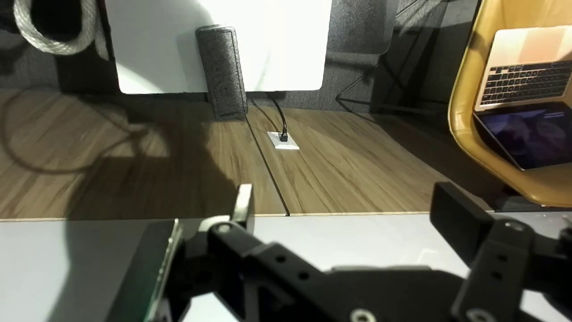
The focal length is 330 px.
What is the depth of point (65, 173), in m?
0.755
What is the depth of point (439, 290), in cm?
8.9
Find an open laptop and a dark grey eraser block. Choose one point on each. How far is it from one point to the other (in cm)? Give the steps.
Open laptop: at (527, 85), depth ≈ 77.2 cm
Dark grey eraser block: at (222, 71), depth ≈ 45.5 cm
Gap in the image plane ≈ 65.9 cm
Depth gap = 77.2 - 45.5 = 31.7 cm
Straight-line distance = √(gap in the image plane² + depth gap²) = √(65.9² + 31.7²) = 73.1 cm
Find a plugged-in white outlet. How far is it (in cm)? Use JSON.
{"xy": [286, 143], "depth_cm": 114.5}
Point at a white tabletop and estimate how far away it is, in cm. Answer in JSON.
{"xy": [290, 48], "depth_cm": 47.9}
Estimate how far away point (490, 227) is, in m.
0.124
